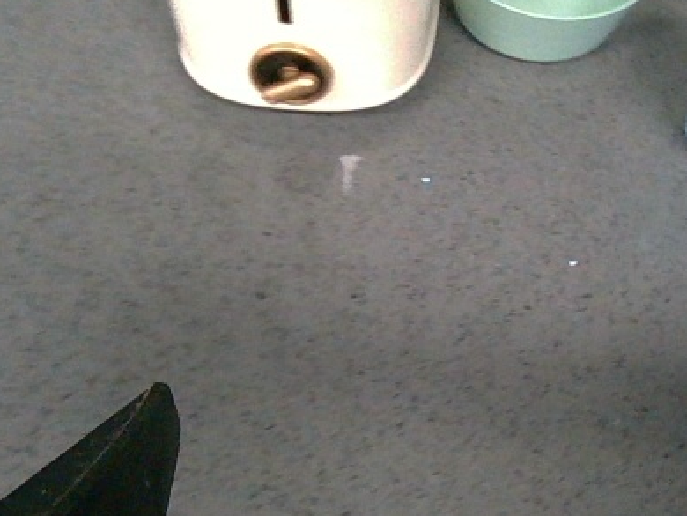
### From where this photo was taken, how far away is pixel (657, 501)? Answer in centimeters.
27.6 cm

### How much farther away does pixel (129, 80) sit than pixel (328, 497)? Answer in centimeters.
11.3 cm

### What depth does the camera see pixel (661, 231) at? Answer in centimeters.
34.1 cm

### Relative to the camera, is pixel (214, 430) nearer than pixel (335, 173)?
yes

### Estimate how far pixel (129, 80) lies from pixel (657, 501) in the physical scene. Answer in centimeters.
33.6 cm

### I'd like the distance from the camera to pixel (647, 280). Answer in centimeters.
32.7 cm

